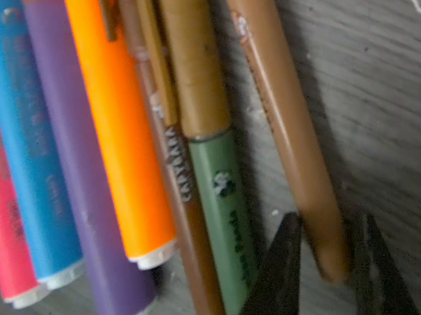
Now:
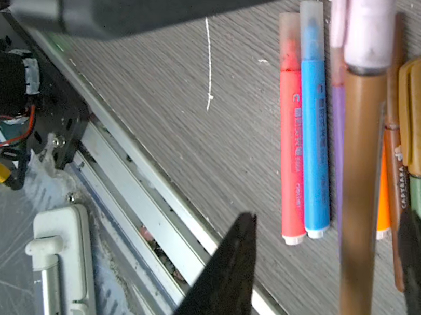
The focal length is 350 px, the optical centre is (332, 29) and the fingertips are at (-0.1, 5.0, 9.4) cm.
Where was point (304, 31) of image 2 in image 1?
out of view
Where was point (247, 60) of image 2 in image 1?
out of view
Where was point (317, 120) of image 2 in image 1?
[18, 79]
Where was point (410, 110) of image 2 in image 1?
[161, 17]
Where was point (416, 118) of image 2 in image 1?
[176, 31]
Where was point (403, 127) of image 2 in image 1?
[153, 53]
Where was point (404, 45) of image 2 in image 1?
out of view
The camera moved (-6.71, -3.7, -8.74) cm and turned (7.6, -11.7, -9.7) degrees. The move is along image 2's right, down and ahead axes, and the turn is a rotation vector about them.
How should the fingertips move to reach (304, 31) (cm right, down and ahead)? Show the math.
Same point in image 1: out of view, so can't triangulate
Estimated depth ≈ 21.9 cm
Right of the camera = (x − centre x) × depth ÷ focal length = (304 − 332) × 21.9 ÷ 350 = -1.8 cm
Down from the camera = (y − centre y) × depth ÷ focal length = (31 − 29) × 21.9 ÷ 350 = 0.1 cm
Offset = (right, down, depth) − fingertips = (-1.8, 0.1, 21.9) − (-0.1, 5.0, 9.4) = (-1.7, -4.9, 12.5) cm
Is that point where the fingertips would close? no
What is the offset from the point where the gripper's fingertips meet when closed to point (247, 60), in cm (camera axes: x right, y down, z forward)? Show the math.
Same point in image 1: out of view, so can't triangulate
Estimated depth ≈ 25.2 cm
Right of the camera = (x − centre x) × depth ÷ focal length = (247 − 332) × 25.2 ÷ 350 = -6.1 cm
Down from the camera = (y − centre y) × depth ÷ focal length = (60 − 29) × 25.2 ÷ 350 = 2.2 cm
Offset = (right, down, depth) − fingertips = (-6.1, 2.2, 25.2) − (-0.1, 5.0, 9.4) = (-6.0, -2.8, 15.8) cm
Is that point where the fingertips would close? no
